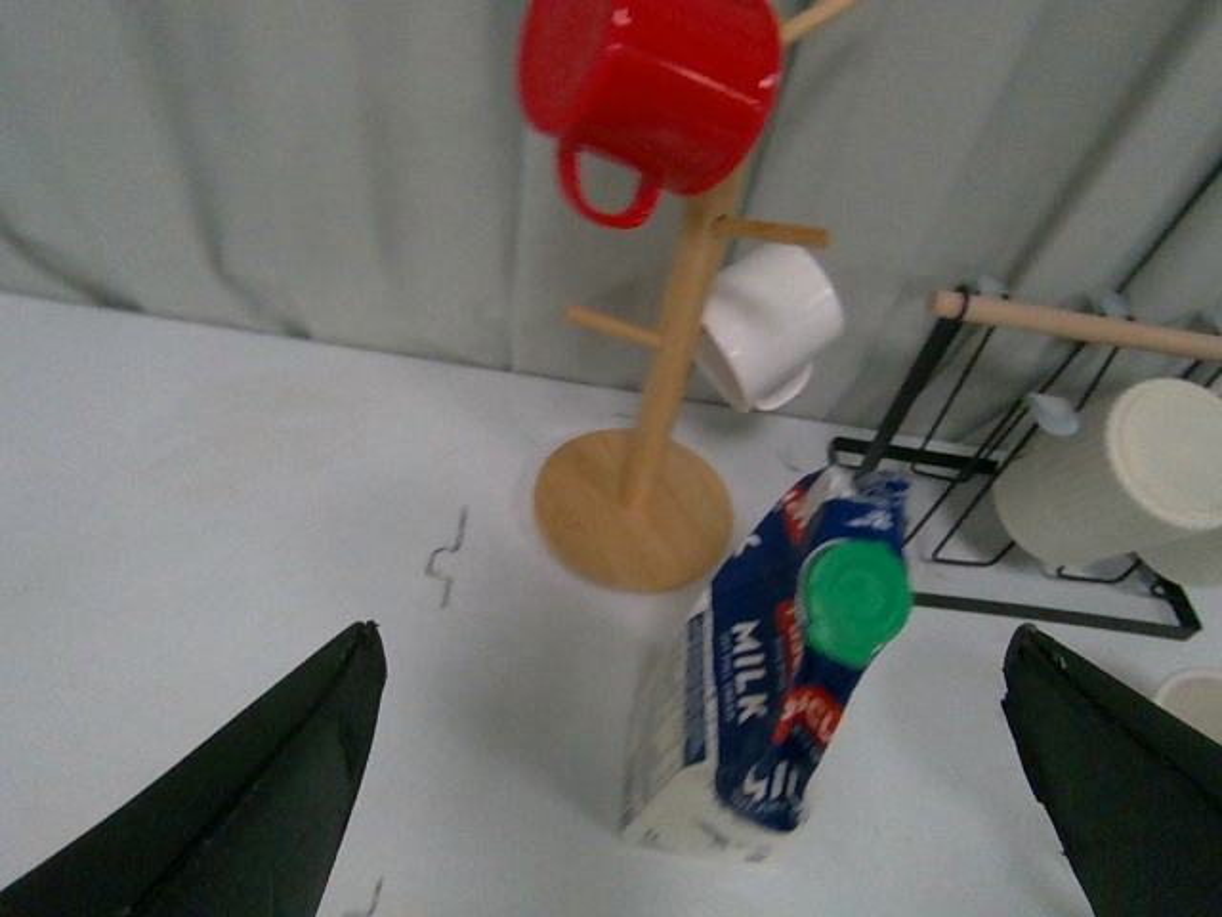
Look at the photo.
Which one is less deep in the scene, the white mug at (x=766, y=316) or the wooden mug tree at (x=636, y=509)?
The nearer one is the white mug.

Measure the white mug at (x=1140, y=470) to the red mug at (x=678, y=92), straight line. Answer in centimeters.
It comes to 27.2 centimeters.

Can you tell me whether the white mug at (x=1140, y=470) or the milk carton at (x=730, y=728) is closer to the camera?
The milk carton is nearer the lens.

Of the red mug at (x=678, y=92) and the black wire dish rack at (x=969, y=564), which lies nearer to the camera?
the red mug

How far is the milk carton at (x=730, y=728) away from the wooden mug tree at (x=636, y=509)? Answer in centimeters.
Best guess: 20.3 centimeters.

